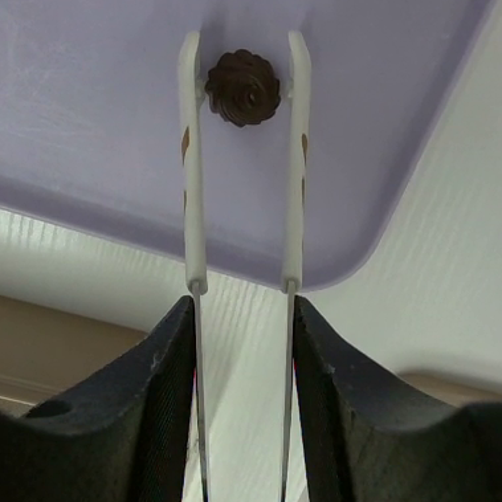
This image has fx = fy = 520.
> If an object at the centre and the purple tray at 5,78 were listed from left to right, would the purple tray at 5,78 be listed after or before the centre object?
before
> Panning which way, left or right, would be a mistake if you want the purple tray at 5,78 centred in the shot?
right
